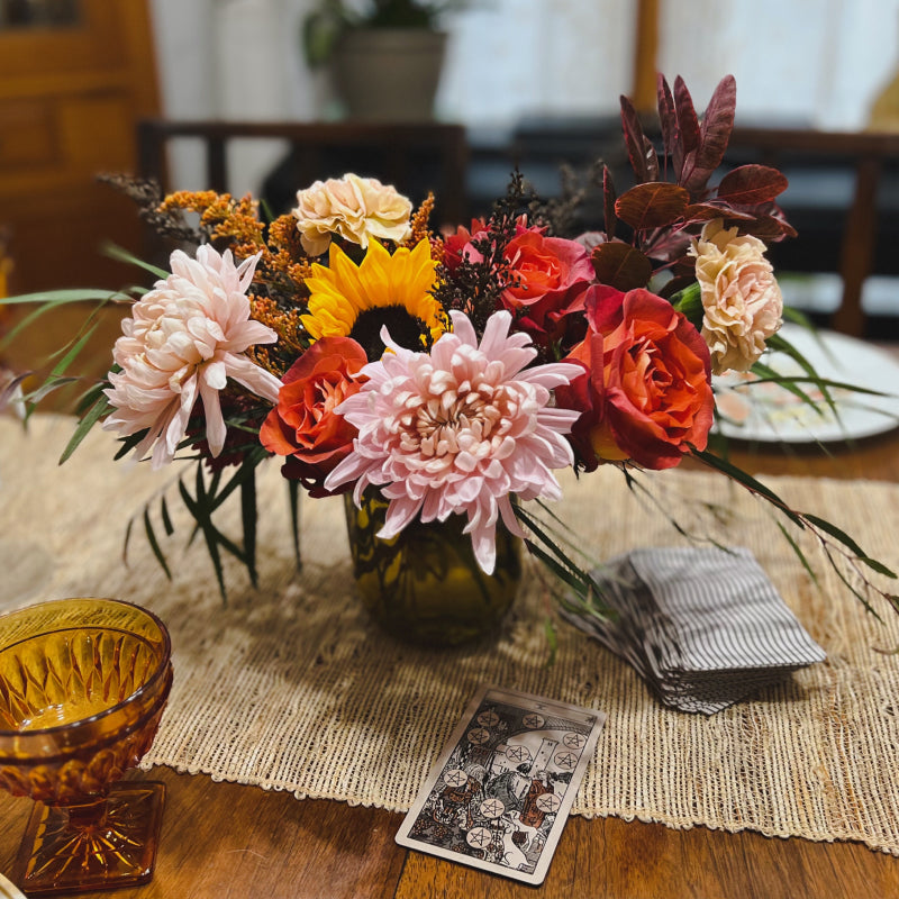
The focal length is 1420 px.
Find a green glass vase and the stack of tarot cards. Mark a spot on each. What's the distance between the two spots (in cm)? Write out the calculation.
Green glass vase: pixel (429, 575), depth: about 71.7 cm
Stack of tarot cards: pixel (697, 624), depth: about 72.8 cm
Offset in the image plane: about 13.9 cm
Depth offset = 72.8 - 71.7 = 1.1 cm
Total distance = sqrt(offset in the image plane^2 + depth offset^2) = sqrt(13.9^2 + 1.1^2) = 13.9 cm
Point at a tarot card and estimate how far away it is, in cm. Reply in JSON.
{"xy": [505, 783], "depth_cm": 65.2}
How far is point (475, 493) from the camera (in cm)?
59.9
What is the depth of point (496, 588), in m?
0.732
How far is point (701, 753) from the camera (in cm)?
67.3
